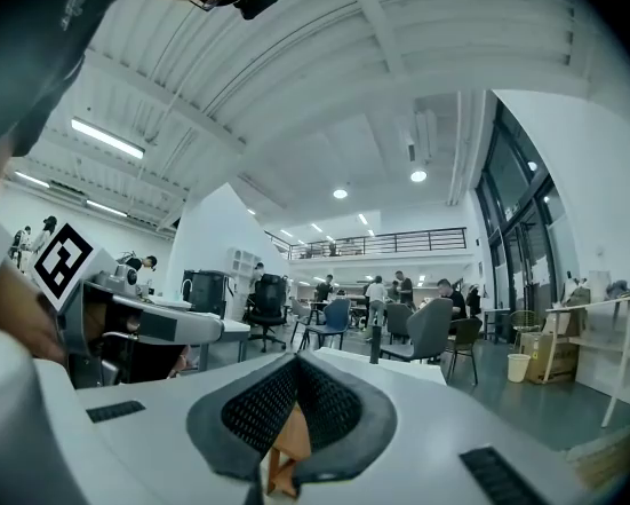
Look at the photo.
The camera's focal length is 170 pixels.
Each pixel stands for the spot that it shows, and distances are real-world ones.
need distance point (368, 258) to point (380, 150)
Approx. 11.5 ft.

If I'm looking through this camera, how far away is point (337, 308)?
Approx. 7.3 ft.

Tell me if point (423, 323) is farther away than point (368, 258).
No.

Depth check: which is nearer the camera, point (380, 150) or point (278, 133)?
Point (278, 133).

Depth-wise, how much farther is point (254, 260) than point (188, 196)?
Approx. 5.5 ft.

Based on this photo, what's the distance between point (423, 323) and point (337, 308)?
Approx. 4.4 ft.

